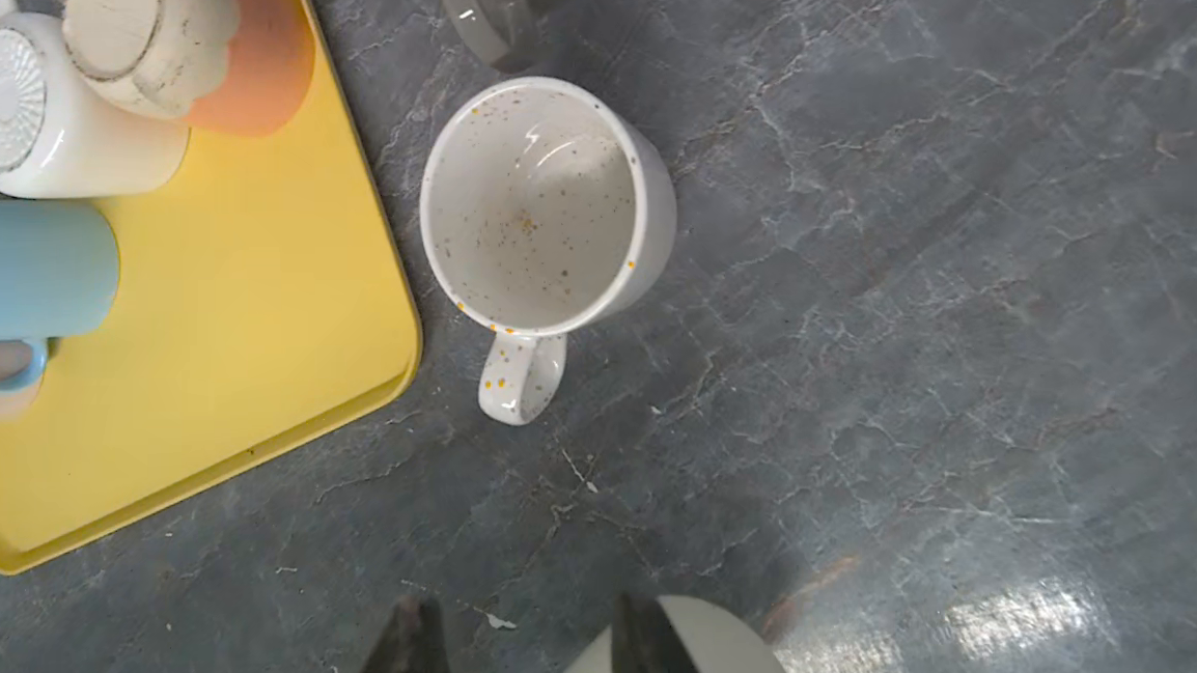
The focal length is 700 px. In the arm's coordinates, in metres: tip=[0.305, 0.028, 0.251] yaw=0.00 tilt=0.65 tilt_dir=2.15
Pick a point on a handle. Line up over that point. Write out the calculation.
Handle: pixel (529, 360)
Spot straight below the gripper: (720, 383)
Offset right in the picture ~ -0.061 m
Offset up in the picture ~ 0.016 m
Picture right, in the arm's axes = (cos(yaw), sin(yaw)) = (cos(0.00), sin(0.00)) = (1.000, 0.000)
Picture up, in the arm's axes = (-sin(yaw), cos(yaw)) = (0.000, 1.000)
Move = offset right * picture right + offset up * picture up = -0.061 * (1.000, 0.000) + 0.016 * (0.000, 1.000) = (-0.061, 0.016) m
Target = tip + move = (0.305, 0.028) + (-0.061, 0.016) = (0.244, 0.044) m
Distance to move = sqrt((-0.061)**2 + 0.016**2) = 0.063 m
Already lined up (within 0.02 m)? 0.063 >= 0.02, so no
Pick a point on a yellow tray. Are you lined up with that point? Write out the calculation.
Yellow tray: pixel (259, 338)
Spot straight below the gripper: (720, 383)
Offset right in the picture ~ -0.263 m
Offset up in the picture ~ 0.014 m
Picture right, in the arm's axes = (cos(yaw), sin(yaw)) = (cos(0.00), sin(0.00)) = (1.000, 0.000)
Picture up, in the arm's axes = (-sin(yaw), cos(yaw)) = (0.000, 1.000)
Move = offset right * picture right + offset up * picture up = -0.263 * (1.000, 0.000) + 0.014 * (0.000, 1.000) = (-0.263, 0.014) m
Target = tip + move = (0.305, 0.028) + (-0.263, 0.014) = (0.042, 0.042) m
Distance to move = sqrt((-0.263)**2 + 0.014**2) = 0.263 m
Lined up (within 0.02 m)? 0.263 >= 0.02, so no
